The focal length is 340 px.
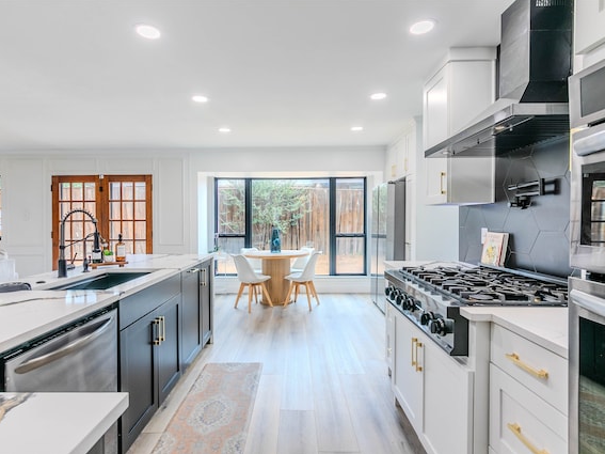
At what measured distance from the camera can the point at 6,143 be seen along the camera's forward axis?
15.8 feet

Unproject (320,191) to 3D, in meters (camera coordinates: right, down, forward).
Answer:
(0.32, -0.63, 6.09)

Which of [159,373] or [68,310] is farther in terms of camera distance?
[159,373]

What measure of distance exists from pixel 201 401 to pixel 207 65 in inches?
95.2

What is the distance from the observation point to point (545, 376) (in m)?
1.04

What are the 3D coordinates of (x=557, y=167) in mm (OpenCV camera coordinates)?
(1324, -311, 1826)

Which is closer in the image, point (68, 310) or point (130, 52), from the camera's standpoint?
point (68, 310)

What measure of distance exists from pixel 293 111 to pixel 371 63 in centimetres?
121

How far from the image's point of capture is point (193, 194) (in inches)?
210

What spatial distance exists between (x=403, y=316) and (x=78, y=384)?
5.49 feet

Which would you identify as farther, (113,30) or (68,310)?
(113,30)

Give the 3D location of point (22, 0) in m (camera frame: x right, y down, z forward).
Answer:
(-1.47, -1.19, 1.73)

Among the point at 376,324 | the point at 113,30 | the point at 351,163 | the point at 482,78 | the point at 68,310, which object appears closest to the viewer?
the point at 68,310

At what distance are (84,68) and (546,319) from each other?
3.19 m

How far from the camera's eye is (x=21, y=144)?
4.90 meters

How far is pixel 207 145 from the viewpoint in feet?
16.9

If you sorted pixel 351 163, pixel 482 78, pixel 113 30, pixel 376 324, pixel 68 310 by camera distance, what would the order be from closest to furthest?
pixel 68 310 → pixel 113 30 → pixel 482 78 → pixel 376 324 → pixel 351 163

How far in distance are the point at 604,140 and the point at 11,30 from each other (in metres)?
2.89

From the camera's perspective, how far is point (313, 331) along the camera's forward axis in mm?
3873

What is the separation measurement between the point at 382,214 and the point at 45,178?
5.34m

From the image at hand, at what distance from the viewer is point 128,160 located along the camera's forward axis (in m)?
5.35

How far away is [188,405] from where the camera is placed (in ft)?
7.58

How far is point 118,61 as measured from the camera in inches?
94.1
